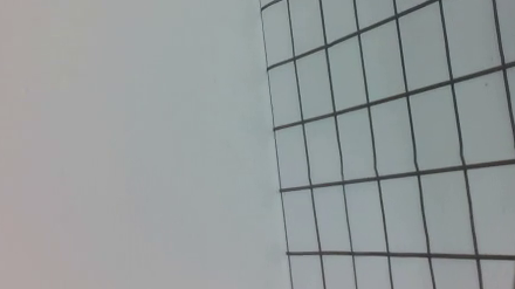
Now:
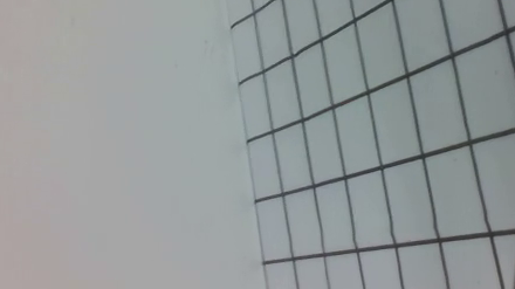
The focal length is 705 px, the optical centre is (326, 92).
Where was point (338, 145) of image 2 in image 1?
[363, 71]
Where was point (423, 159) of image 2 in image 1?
[451, 85]
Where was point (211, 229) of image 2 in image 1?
[229, 153]
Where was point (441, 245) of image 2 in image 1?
[466, 172]
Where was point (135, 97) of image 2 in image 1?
[155, 14]
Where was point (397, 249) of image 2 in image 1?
[419, 177]
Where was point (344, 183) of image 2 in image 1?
[367, 110]
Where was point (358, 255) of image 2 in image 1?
[378, 183]
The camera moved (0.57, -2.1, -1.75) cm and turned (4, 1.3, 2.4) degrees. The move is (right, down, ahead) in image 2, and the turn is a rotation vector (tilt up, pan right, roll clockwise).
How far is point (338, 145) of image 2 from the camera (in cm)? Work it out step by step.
Match in image 1: (363, 71)
Lens distortion: small
With the camera's turn undone = (363, 71) rotated by (-4, -1.3, -2.4) degrees = (347, 119)
Parallax in y = 119 - 145 = -26 px
Pixels from centre = 119 - 92 = 27 px
Depth = (focal length * move down - pixels from centre * move ahead) / parallax = (705 * (-2.1) - 27 * (-1.75)) / (-26) = (-1480.5 - (-47.25)) / (-26) = -1433.25 / (-26) = 55.1 cm
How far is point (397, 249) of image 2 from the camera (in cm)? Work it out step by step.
Match in image 1: (419, 177)
Lens distortion: small
With the camera's turn undone = (419, 177) rotated by (-4, -1.3, -2.4) degrees = (408, 223)
Parallax in y = 223 - 249 = -26 px
Pixels from centre = 223 - 92 = 131 px
Depth = (focal length * move down - pixels from centre * move ahead) / parallax = (705 * (-2.1) - 131 * (-1.75)) / (-26) = (-1480.5 - (-229.25)) / (-26) = -1251.25 / (-26) = 48.1 cm
